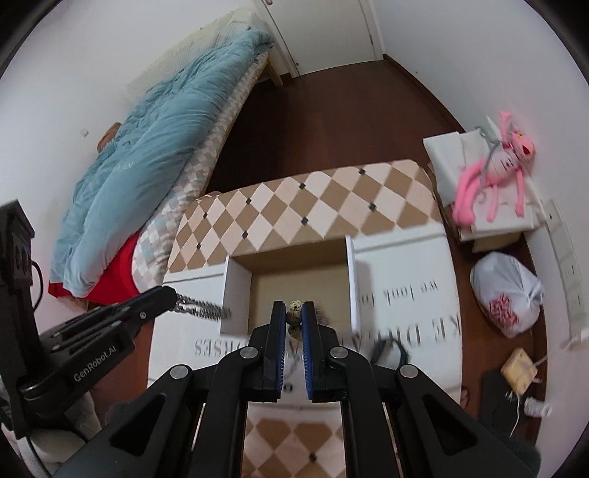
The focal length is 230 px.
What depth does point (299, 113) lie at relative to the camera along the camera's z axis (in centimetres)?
138.9

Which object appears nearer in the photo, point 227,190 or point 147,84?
point 227,190

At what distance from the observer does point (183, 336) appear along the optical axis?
15.03 inches

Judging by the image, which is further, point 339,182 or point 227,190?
point 227,190

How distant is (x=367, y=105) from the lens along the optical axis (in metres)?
1.206

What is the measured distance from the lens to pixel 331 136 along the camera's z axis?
3.812 feet

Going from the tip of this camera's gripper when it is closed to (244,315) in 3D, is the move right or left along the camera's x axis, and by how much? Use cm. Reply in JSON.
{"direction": "left", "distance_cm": 7.6}

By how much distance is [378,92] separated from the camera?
1.242 meters

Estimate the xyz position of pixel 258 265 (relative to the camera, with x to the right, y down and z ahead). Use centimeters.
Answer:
(-5.2, 2.4, 35.3)

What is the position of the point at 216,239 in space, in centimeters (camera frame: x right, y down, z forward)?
(-16.0, -2.3, 45.9)

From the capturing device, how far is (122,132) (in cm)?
124.0

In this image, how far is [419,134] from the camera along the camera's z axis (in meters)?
0.968

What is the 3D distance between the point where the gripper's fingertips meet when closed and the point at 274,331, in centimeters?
3.7

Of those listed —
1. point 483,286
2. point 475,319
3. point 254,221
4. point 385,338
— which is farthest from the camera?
point 475,319

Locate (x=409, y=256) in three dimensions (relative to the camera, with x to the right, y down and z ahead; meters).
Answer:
(0.173, 0.009, 0.304)

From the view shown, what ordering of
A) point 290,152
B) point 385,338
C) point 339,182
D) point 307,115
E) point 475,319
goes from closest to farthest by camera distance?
1. point 385,338
2. point 339,182
3. point 475,319
4. point 290,152
5. point 307,115

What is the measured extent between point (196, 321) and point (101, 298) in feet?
1.777

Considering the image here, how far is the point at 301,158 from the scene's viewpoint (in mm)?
1165

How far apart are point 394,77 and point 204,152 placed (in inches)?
64.31

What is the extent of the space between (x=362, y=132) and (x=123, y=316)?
1.311 m

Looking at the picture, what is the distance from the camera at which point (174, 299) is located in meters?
0.165

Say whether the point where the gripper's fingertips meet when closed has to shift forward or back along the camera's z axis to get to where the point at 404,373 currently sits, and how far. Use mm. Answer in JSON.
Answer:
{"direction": "back", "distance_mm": 68}

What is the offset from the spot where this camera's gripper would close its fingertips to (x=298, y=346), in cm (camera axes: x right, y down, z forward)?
(0.7, 10.2, 17.7)

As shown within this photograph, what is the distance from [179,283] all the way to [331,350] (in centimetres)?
45.0

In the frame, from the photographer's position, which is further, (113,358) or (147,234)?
(147,234)

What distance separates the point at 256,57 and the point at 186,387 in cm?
177.6

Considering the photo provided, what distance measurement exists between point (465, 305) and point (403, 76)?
1.747m
